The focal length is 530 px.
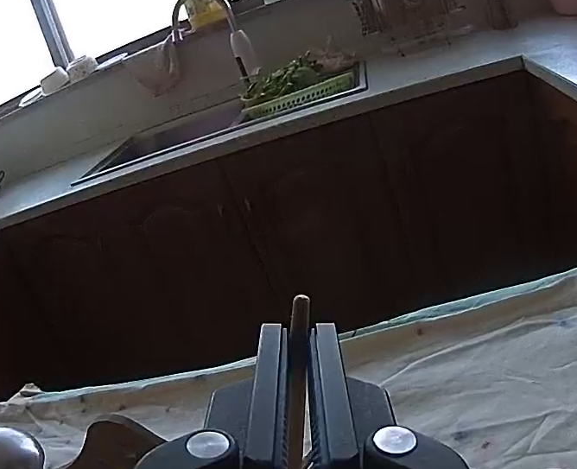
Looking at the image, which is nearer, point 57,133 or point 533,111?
point 533,111

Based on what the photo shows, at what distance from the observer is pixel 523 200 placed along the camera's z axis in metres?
1.14

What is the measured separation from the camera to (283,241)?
1267mm

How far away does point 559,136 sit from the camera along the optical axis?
35.91 inches

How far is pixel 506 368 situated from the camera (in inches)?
14.78

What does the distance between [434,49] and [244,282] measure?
2.565ft

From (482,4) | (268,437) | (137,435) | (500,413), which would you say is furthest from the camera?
(482,4)

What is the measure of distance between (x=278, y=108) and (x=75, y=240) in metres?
0.64

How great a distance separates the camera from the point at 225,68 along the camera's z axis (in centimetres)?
161.5

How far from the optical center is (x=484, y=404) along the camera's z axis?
1.158ft

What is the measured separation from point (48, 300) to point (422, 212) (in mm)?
1068

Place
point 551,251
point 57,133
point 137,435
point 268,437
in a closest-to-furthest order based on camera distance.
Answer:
point 268,437
point 137,435
point 551,251
point 57,133

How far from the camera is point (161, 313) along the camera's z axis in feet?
4.62

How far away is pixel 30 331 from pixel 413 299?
3.496ft

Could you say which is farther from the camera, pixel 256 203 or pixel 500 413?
pixel 256 203

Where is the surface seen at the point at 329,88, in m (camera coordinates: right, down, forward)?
(0.098, -0.347, 1.238)

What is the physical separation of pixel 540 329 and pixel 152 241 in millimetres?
1064

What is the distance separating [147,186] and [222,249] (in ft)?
0.78

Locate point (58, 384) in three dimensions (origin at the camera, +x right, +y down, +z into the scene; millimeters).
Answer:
(-688, 459, 1452)

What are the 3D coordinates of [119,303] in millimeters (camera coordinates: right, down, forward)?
(-465, 194, 1414)

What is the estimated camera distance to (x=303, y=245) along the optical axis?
1.27 m

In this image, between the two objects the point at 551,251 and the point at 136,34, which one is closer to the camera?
the point at 551,251

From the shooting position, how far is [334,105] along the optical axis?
3.624 feet
